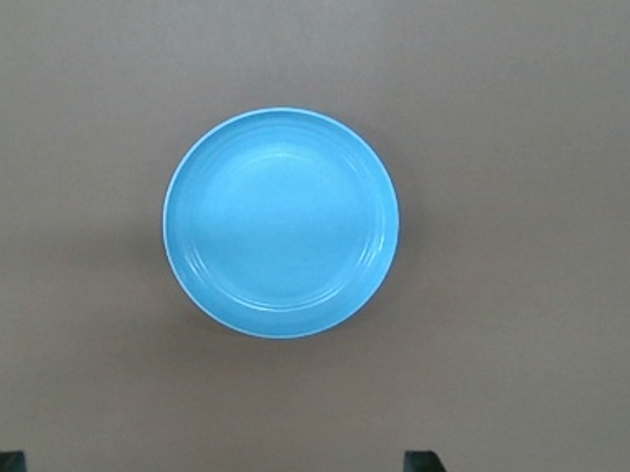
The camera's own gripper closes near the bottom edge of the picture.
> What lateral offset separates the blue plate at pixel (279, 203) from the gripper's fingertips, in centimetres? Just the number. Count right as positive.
+2.9
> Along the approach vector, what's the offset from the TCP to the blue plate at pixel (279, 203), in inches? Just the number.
15.4
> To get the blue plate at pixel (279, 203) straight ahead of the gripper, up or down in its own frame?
up
